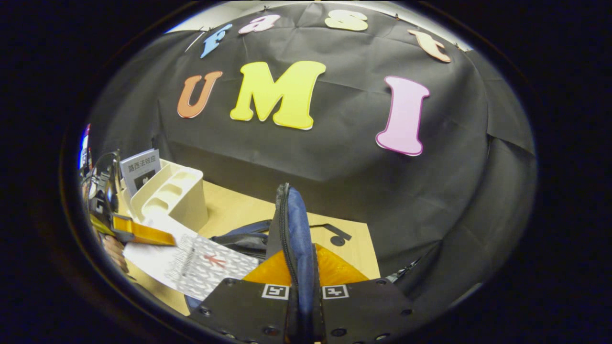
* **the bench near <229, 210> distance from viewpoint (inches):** 20.9
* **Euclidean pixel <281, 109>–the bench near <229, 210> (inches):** 17.6
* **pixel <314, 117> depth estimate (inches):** 18.0
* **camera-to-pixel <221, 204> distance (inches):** 21.7
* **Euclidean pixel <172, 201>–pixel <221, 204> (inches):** 9.7
